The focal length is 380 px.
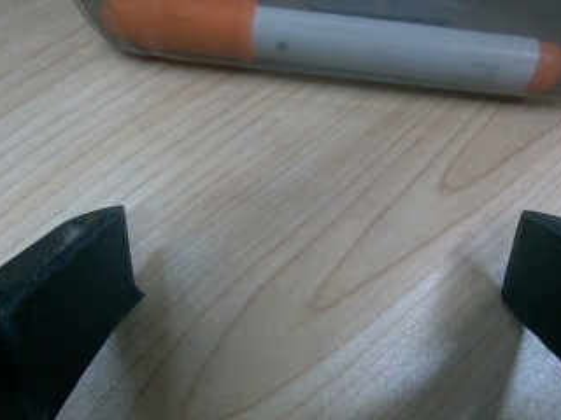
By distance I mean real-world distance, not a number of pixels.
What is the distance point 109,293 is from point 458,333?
82 millimetres

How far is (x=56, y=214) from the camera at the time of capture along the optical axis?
4.16 inches

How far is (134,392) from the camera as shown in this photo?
88 millimetres

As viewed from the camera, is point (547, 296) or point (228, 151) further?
point (228, 151)

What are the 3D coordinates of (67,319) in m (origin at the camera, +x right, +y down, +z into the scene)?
(-0.036, 0.019, 0.064)

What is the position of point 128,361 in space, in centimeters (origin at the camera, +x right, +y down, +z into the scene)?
(-3.6, 3.6, 9.0)

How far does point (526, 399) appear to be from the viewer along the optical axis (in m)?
0.09

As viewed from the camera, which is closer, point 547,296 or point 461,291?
point 547,296

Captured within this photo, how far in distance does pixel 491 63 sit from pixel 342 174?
5.4 cm

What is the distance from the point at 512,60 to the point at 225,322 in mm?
109

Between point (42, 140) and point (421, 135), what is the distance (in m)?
0.12

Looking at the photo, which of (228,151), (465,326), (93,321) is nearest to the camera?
(93,321)

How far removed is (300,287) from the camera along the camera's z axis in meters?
0.10

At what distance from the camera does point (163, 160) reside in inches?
4.46

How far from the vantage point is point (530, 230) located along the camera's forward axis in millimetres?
77

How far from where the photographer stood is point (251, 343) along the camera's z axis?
9.2 cm

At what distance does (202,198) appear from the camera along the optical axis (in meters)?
0.11

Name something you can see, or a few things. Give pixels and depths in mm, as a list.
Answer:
- orange-capped marker (332, 44): 112 mm
